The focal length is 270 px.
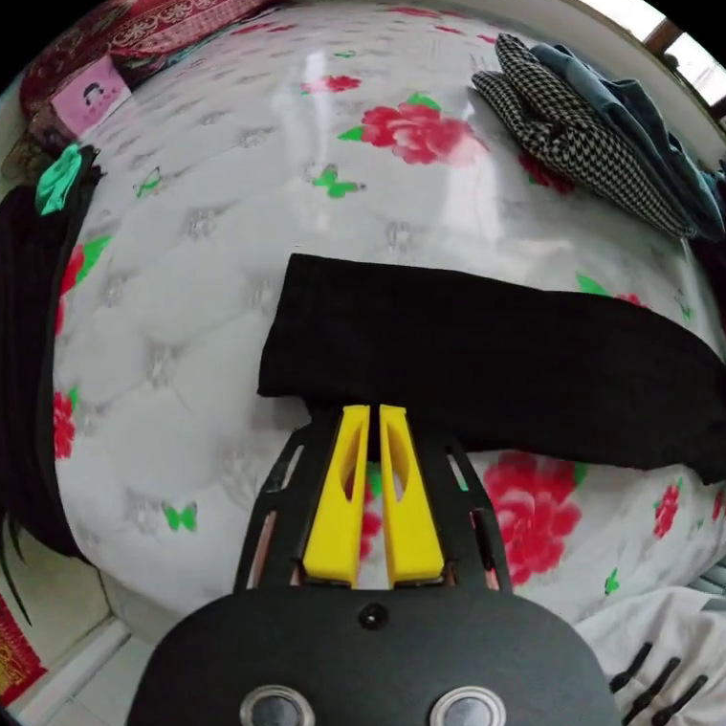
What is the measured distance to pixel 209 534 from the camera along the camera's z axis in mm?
170

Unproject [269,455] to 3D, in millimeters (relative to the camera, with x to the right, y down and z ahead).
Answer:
(-70, 66, 184)

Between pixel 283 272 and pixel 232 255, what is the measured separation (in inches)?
2.07

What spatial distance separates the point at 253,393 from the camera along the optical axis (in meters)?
0.193

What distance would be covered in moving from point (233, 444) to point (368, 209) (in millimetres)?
222

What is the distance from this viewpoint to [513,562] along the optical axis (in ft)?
0.547

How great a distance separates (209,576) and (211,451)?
113 millimetres

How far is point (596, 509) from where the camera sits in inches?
6.86

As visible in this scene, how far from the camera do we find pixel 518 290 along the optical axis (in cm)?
20.4

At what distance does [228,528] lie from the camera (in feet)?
0.564

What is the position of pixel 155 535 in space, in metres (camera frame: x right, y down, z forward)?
(-0.190, 0.142, 0.165)

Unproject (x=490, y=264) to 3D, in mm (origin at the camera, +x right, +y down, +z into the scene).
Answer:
(108, -89, 213)

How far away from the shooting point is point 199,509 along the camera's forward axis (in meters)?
0.174

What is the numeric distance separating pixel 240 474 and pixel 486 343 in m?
0.211

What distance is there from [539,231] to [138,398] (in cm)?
40.8

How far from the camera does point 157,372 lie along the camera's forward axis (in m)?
0.195

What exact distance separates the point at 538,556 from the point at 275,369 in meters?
0.275

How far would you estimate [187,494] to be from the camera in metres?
0.176
